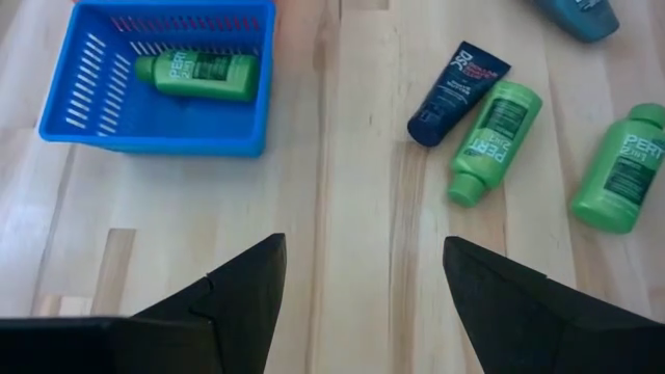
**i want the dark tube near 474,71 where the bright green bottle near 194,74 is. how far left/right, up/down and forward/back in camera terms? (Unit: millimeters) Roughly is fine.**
left 223 mm, down 2 mm and forward 2 mm

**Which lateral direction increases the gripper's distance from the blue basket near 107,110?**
right

